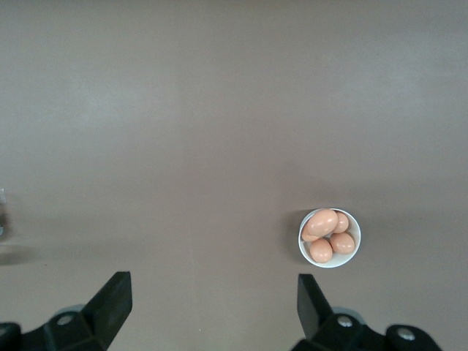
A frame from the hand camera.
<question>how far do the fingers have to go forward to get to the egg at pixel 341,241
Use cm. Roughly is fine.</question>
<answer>about 36 centimetres</answer>
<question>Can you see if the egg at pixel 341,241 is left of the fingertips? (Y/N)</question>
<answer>N</answer>
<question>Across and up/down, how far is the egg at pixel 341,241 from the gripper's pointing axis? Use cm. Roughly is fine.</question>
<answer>22 centimetres right, 11 centimetres down</answer>
